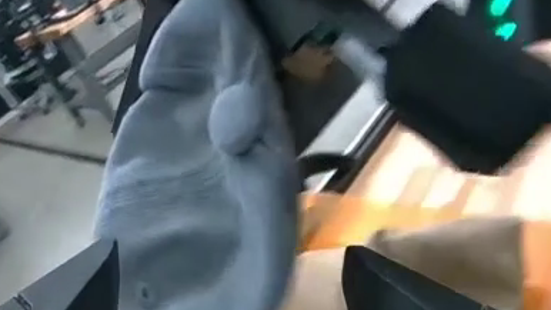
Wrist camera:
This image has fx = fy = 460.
Please verify whether the lens is less than 2 in from pixel column 299, row 56. -> Nope.
From pixel column 453, row 25, how far is pixel column 253, row 215? -> 3 in.
How far back is the hat at column 204, row 185 relative to pixel column 453, row 25, as seen by the camera? -> 1 in.
In this picture, how far from the camera is pixel column 253, row 215? -> 5 in.
ok so pixel column 346, row 187 and pixel column 498, row 133, which one is further away from the camera in this shot -> Pixel column 346, row 187.
depth check: pixel column 357, row 239 beyond pixel column 0, row 30? -> Nope.
What is the direct line distance between pixel column 498, row 133 and the hat at column 204, row 185? -> 3 in.
